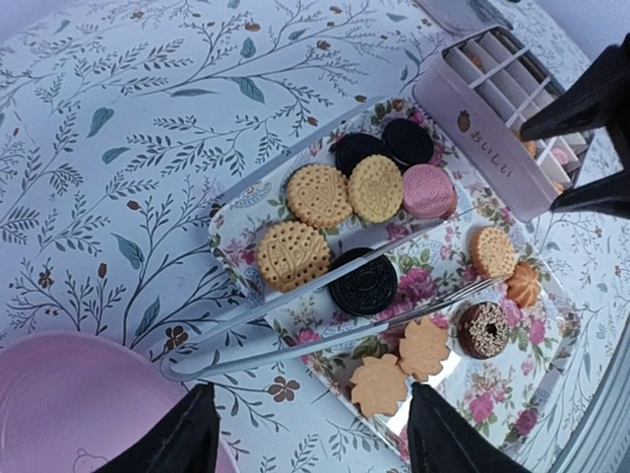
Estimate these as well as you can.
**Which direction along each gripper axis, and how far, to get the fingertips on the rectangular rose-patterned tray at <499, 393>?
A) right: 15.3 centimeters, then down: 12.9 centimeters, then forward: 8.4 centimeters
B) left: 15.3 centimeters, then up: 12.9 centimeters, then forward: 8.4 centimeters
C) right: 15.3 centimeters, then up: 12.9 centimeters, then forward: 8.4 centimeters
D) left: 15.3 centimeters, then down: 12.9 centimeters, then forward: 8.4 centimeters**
A

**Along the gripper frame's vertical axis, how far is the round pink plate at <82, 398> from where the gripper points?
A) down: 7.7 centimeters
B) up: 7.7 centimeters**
A

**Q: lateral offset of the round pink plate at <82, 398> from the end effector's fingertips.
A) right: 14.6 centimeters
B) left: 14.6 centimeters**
B

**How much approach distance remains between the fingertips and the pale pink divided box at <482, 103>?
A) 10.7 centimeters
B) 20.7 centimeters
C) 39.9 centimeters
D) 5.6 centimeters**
B

